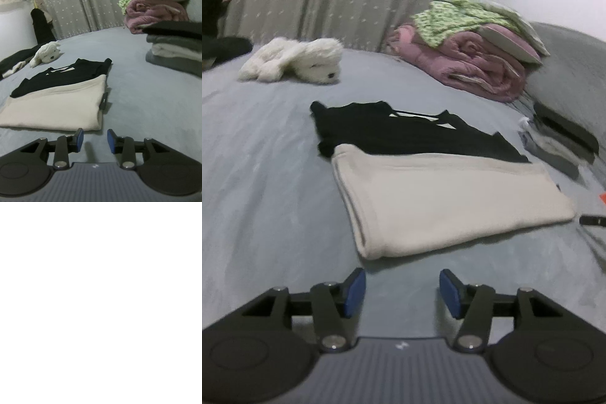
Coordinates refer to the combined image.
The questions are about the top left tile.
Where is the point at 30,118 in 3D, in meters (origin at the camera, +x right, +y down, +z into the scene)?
(-0.175, 0.042, 0.249)

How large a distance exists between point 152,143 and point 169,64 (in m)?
0.294

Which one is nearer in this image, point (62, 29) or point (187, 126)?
point (187, 126)

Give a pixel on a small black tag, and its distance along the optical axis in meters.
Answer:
(104, 101), 0.216 meters

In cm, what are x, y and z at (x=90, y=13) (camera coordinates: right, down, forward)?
(-18.0, -175.5, 182.9)

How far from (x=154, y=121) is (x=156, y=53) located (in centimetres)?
22.4

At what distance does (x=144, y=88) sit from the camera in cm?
24.4

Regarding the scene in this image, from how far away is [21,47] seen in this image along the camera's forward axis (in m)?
1.769

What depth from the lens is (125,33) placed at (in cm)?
80.1

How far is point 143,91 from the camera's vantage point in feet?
0.772

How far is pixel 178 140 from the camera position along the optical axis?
5.36 inches

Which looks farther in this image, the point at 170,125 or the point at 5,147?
the point at 5,147

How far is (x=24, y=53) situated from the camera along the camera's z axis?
862mm

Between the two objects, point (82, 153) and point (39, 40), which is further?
point (39, 40)

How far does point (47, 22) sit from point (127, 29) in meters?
2.018

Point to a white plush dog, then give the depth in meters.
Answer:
[46, 53], 0.594 meters

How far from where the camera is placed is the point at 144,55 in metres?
0.387

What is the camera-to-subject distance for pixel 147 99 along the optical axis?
0.711ft

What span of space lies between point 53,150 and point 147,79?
0.258 m
